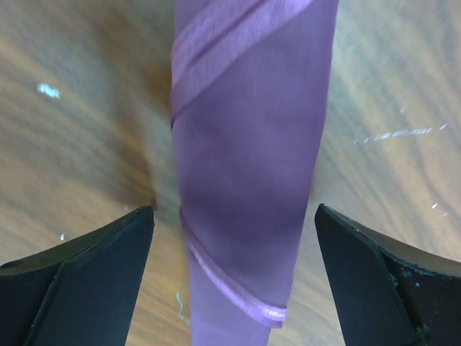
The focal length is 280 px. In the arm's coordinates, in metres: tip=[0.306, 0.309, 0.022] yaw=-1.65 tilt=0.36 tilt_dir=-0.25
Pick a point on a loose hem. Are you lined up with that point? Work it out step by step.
Loose hem: pixel (266, 311)
Going straight down, the gripper lands at: (233, 211)
Gap right in the picture: about 0.015 m
Gap up in the picture: about -0.043 m
Picture right, in the arm's axes = (cos(yaw), sin(yaw)) = (cos(-1.65), sin(-1.65)) = (-0.079, -0.997)
Picture up, in the arm's axes = (-sin(yaw), cos(yaw)) = (0.997, -0.079)
Move = gap right * picture right + gap up * picture up = 0.015 * (-0.079, -0.997) + (-0.043) * (0.997, -0.079) = (-0.044, -0.012) m
New position = tip + move = (0.306, 0.309) + (-0.044, -0.012) = (0.262, 0.297) m
Length of the move = sqrt((-0.044)^2 + (-0.012)^2) = 0.046 m
Lined up (within 0.02 m)? 0.046 >= 0.02, so no
